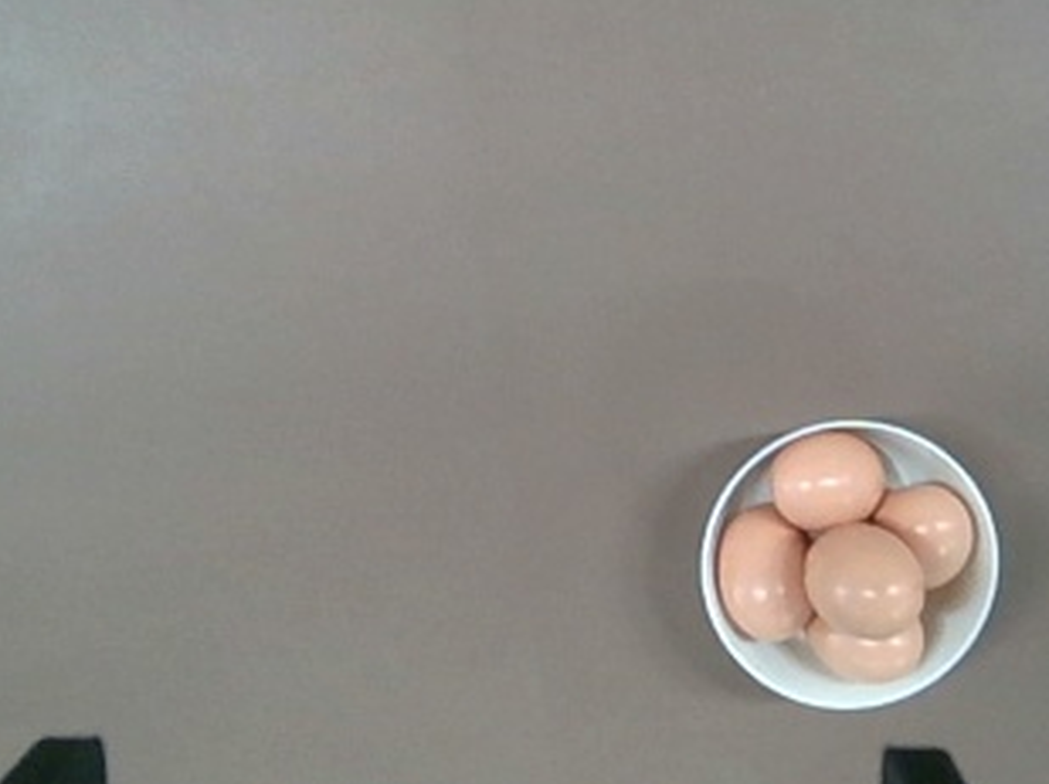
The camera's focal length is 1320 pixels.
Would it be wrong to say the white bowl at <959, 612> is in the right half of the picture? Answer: No.
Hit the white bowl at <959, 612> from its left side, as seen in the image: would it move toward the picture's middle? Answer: No.
